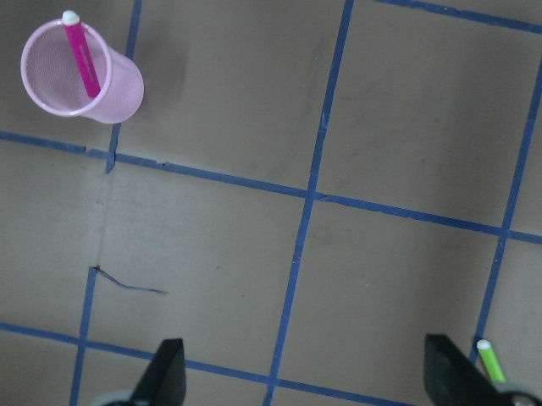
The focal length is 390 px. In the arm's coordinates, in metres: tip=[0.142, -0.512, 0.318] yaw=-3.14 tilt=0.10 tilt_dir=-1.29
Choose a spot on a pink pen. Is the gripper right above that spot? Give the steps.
Pink pen: pixel (70, 19)
Spot straight below the gripper: (290, 245)
Gap right in the picture ≈ -0.192 m
Gap up in the picture ≈ 0.221 m
Picture right, in the arm's axes = (cos(yaw), sin(yaw)) = (cos(-3.14), sin(-3.14)) = (-1.000, -0.002)
Picture up, in the arm's axes = (-sin(yaw), cos(yaw)) = (0.002, -1.000)
Move = gap right × picture right + gap up × picture up = -0.192 × (-1.000, -0.002) + 0.221 × (0.002, -1.000) = (0.192, -0.221) m
New position = tip + move = (0.142, -0.512) + (0.192, -0.221) = (0.334, -0.733) m
Length of the move = √(0.192² + (-0.221)²) = 0.293 m
Lined up (within 0.02 m)? 0.293 ≥ 0.02, so no
